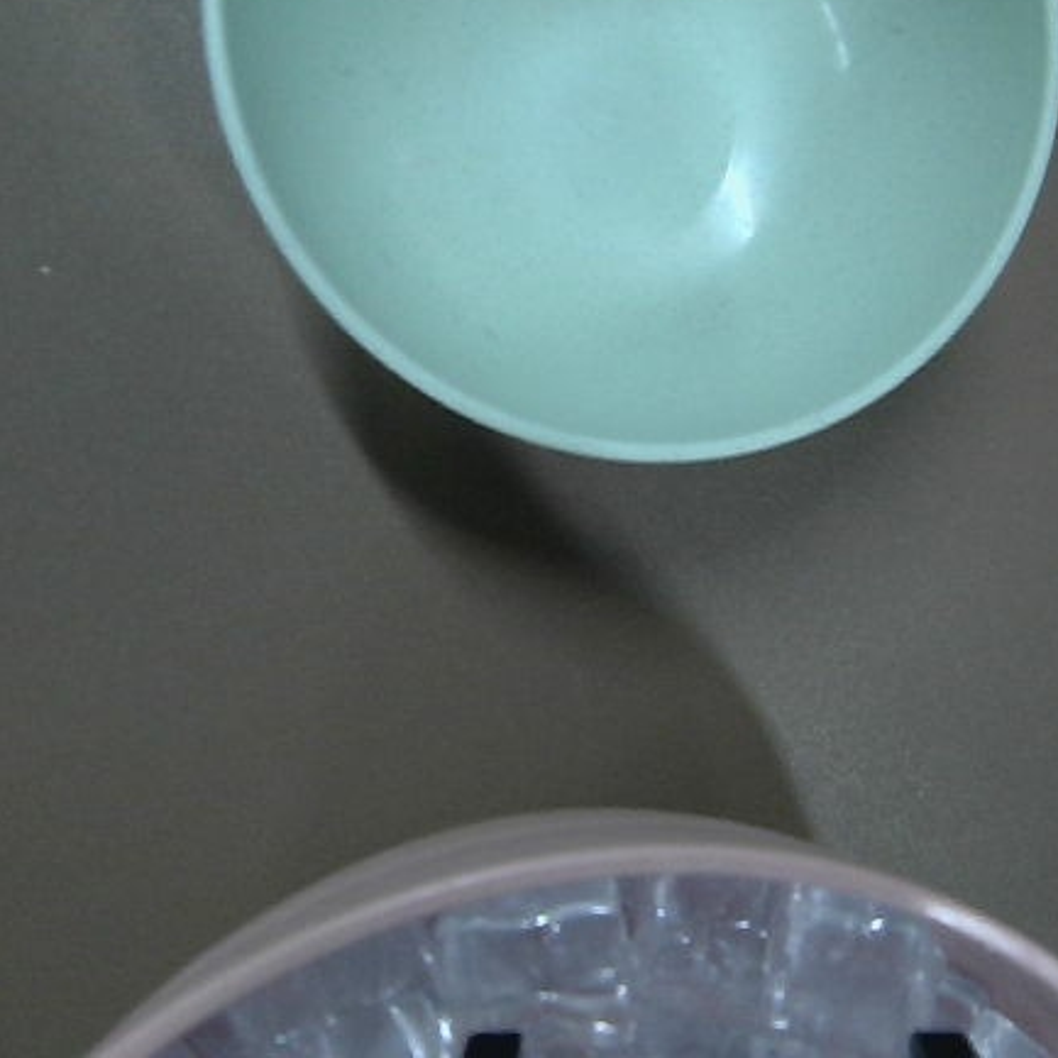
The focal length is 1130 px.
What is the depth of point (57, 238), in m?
0.212
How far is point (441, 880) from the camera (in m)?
0.144
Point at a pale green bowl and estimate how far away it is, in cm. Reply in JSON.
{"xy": [653, 167], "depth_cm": 22.7}
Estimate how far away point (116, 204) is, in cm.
21.3
